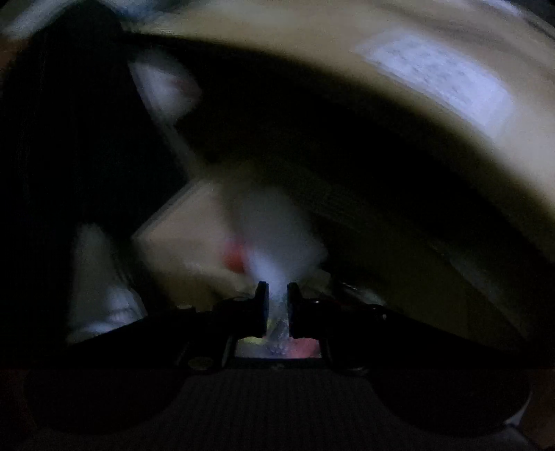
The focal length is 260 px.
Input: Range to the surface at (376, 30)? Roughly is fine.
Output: 105 mm
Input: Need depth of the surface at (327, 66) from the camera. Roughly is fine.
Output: 90 mm
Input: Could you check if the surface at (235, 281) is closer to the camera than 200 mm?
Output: no
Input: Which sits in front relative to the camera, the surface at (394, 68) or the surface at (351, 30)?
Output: the surface at (394, 68)
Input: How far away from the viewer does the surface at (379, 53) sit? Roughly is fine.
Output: 91 mm
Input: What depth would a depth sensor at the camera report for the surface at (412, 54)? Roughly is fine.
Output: 87 mm
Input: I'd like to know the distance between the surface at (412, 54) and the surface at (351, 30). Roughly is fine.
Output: 41 mm
